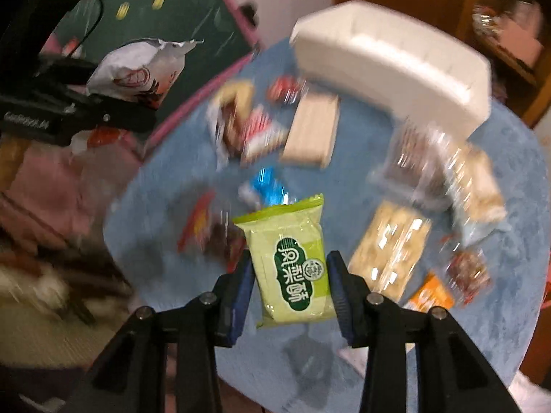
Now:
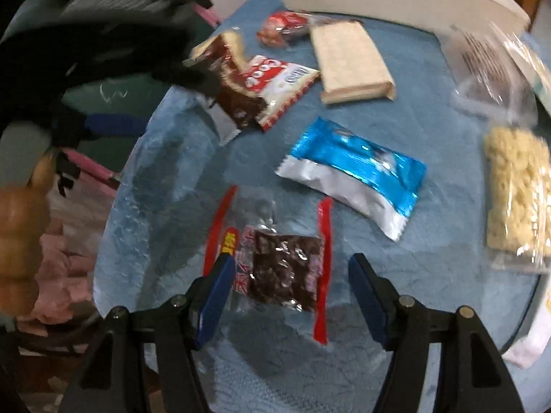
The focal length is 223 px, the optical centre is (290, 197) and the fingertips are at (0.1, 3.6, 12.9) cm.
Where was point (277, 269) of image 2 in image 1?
[220, 237]
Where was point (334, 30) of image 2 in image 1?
[315, 103]
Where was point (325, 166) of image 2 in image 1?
[259, 197]
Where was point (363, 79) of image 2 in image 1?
[309, 146]
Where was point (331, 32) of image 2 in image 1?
[312, 104]
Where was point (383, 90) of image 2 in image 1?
[318, 156]
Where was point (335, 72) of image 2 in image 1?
[295, 137]
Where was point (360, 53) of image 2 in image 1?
[320, 126]
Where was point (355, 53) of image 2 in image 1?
[317, 125]
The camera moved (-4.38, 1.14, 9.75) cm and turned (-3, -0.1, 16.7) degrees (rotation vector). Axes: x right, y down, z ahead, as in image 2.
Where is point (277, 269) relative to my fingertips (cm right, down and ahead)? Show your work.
Match in image 1: (220, 237)
Lens distortion: too large to triangulate
Depth ≈ 10.3 cm
Right of the camera = (x - centre x) · depth / focal length = (277 - 290) · 10.3 / 223 = -0.6 cm
Down from the camera = (y - centre y) · depth / focal length = (269 - 197) · 10.3 / 223 = 3.3 cm
Offset = (right, down, depth) - fingertips = (-0.6, 3.3, 10.3) - (0.1, 3.6, 12.9) = (-0.7, -0.3, -2.6) cm
Is that point where the fingertips would close? yes
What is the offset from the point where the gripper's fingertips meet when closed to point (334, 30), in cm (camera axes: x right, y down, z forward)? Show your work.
Match in image 1: (315, 103)
Lens distortion: too large to triangulate
Depth ≈ 14.8 cm
Right of the camera ≈ 3.8 cm
Down from the camera ≈ -14.3 cm
Offset = (right, down, depth) - fingertips = (3.8, -14.3, 14.8) - (0.1, 3.6, 12.9) = (3.7, -17.9, 1.9) cm
Is that point where the fingertips would close? no
